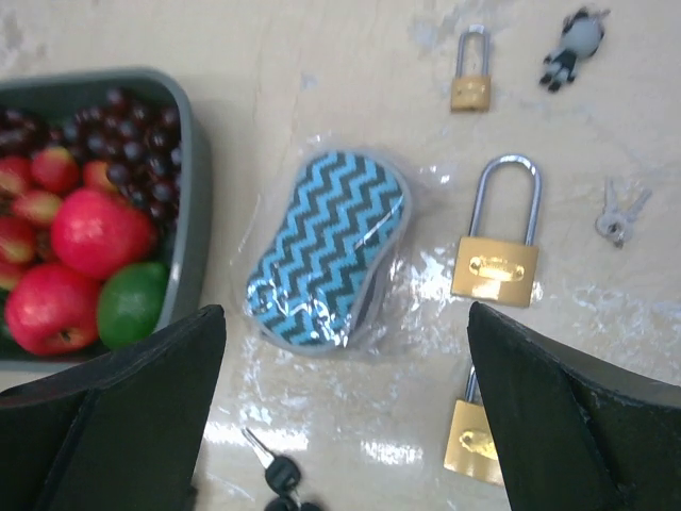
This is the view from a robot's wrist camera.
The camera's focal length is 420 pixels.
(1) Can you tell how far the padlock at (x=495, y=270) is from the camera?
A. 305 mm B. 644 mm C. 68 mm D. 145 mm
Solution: A
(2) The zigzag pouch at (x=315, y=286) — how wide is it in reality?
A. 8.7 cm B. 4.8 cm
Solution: A
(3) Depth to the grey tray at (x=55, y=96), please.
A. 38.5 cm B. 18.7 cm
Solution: A
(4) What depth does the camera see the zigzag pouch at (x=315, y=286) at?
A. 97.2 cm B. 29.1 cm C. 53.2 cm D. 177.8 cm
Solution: B
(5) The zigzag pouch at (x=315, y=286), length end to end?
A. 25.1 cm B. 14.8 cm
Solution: B
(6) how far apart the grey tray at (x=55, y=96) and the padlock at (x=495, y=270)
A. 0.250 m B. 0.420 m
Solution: B
